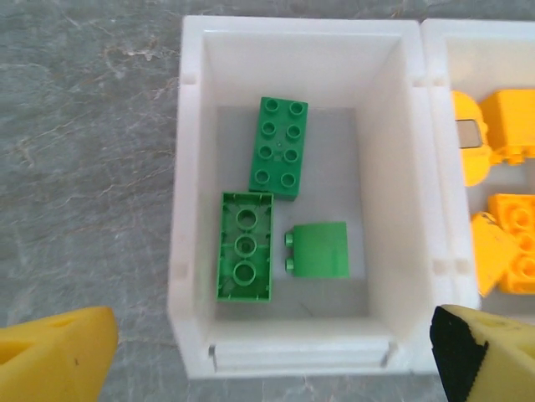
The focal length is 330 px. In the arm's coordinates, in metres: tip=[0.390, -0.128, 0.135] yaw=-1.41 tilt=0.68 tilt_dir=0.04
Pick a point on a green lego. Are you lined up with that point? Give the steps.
Green lego: at (318, 244)
Going straight down, the gripper lands at: (253, 300)
Offset right in the picture ≈ 0.039 m
Offset up in the picture ≈ 0.032 m
Picture right, in the arm's axes = (cos(yaw), sin(yaw)) = (cos(-1.41), sin(-1.41)) = (0.160, -0.987)
Picture up, in the arm's axes = (-sin(yaw), cos(yaw)) = (0.987, 0.160)
Move = offset right × picture right + offset up × picture up = 0.039 × (0.160, -0.987) + 0.032 × (0.987, 0.160) = (0.038, -0.033) m
New position = tip + move = (0.390, -0.128) + (0.038, -0.033) = (0.428, -0.161) m
Distance to move = √(0.038² + (-0.033)²) = 0.050 m
Lined up (within 0.02 m)? 0.050 ≥ 0.02, so no
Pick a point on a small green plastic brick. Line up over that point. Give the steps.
Small green plastic brick: at (279, 144)
Going straight down, the gripper lands at: (253, 300)
Offset right in the picture ≈ 0.016 m
Offset up in the picture ≈ 0.095 m
Picture right, in the arm's axes = (cos(yaw), sin(yaw)) = (cos(-1.41), sin(-1.41)) = (0.160, -0.987)
Picture up, in the arm's axes = (-sin(yaw), cos(yaw)) = (0.987, 0.160)
Move = offset right × picture right + offset up × picture up = 0.016 × (0.160, -0.987) + 0.095 × (0.987, 0.160) = (0.096, -0.001) m
New position = tip + move = (0.390, -0.128) + (0.096, -0.001) = (0.486, -0.129) m
Distance to move = √(0.096² + (-0.001)²) = 0.096 m
Lined up to begin with (within 0.02 m)? 0.096 ≥ 0.02, so no
